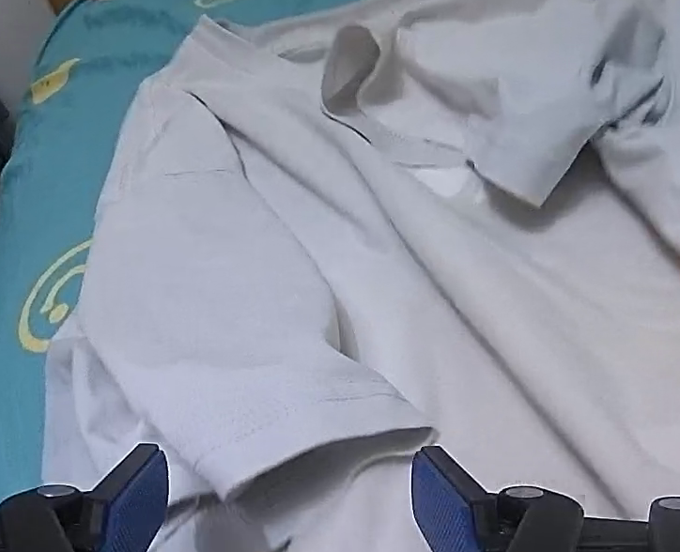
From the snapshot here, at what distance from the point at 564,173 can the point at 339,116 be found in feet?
0.40

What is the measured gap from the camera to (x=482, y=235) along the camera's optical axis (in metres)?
0.24

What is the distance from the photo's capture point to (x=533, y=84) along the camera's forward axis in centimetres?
26.0

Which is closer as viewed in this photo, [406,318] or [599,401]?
[599,401]

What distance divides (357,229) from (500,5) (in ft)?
0.64

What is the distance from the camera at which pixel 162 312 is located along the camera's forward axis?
0.776 ft

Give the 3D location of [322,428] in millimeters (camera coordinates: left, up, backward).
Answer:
(4, -39, -179)

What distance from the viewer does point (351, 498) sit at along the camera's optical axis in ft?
0.61

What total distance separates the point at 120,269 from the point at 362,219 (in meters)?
0.10

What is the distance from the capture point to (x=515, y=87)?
0.26 metres

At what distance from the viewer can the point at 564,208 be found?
0.838ft

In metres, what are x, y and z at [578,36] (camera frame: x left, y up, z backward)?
(-0.102, 0.101, -0.273)

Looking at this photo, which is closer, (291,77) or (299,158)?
(299,158)

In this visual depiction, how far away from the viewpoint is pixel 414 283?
0.24 meters

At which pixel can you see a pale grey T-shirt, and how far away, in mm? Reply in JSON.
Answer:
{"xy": [473, 278], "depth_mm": 215}

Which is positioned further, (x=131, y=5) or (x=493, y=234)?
(x=131, y=5)

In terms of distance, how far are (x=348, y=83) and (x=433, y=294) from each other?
13.5 cm

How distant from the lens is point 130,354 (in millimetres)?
219
